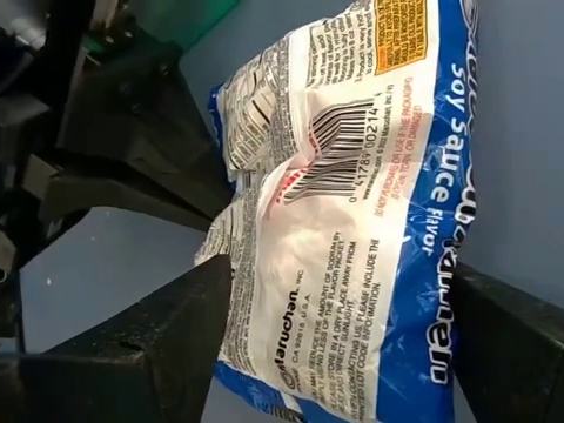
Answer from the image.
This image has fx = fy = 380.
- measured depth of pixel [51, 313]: 28.2 centimetres.
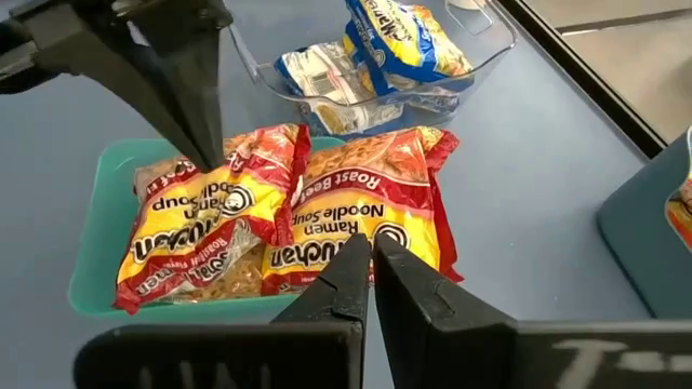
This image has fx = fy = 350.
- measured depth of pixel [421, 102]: 36.8 centimetres.
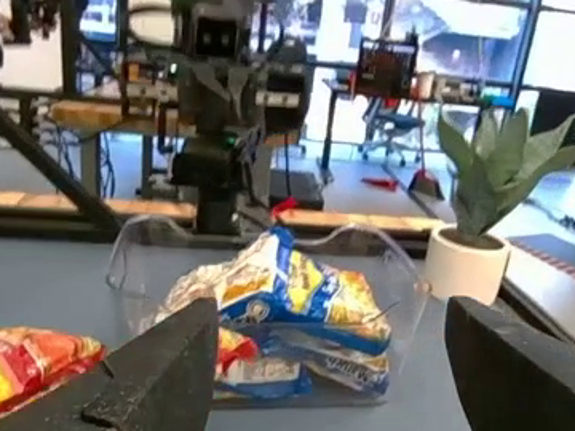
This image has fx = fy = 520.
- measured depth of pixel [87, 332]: 48.6 centimetres.
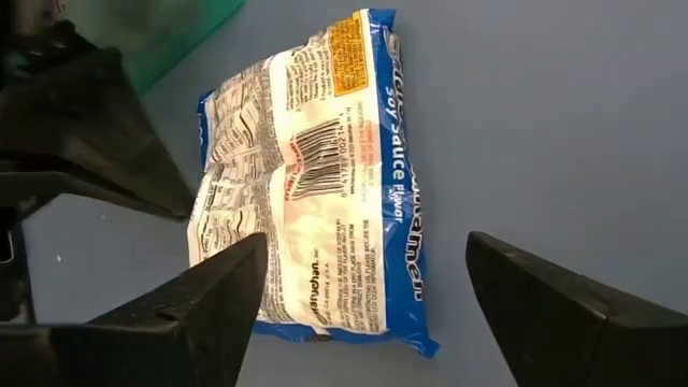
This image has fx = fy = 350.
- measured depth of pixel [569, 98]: 12.0 centimetres.
